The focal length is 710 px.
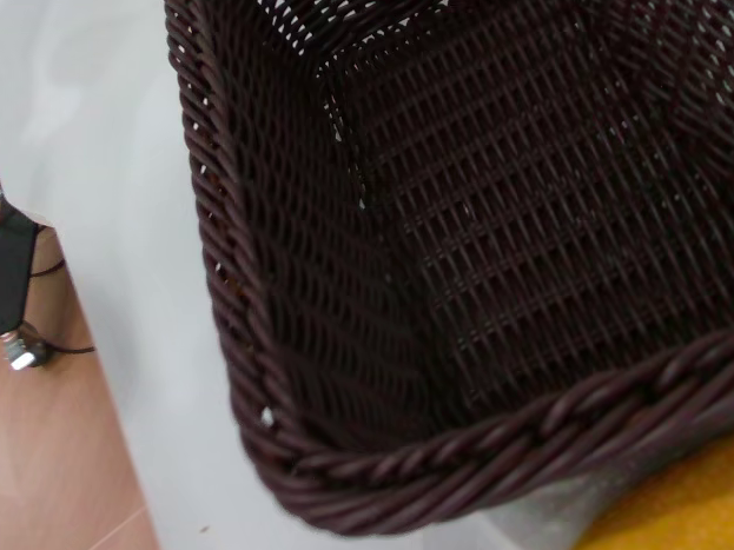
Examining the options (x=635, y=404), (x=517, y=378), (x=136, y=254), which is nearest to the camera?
(x=635, y=404)

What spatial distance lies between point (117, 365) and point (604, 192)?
255 mm

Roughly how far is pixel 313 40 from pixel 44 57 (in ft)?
0.83

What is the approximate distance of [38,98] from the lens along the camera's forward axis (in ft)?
1.67

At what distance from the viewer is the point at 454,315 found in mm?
307

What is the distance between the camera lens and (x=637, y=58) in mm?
328

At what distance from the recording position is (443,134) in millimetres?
354

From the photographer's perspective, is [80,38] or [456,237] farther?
[80,38]

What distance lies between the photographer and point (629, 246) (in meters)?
0.29

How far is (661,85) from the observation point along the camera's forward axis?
318 mm

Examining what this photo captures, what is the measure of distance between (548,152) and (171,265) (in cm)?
20.8

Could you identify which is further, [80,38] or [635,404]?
[80,38]

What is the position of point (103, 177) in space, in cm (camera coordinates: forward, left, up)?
(45.3, 16.5, 6.1)

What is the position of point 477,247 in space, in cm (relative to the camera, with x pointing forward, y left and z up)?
(31.8, -4.9, 1.2)

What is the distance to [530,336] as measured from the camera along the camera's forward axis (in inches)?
11.49

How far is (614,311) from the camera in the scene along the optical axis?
0.28 meters

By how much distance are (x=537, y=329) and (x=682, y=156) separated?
0.10 meters
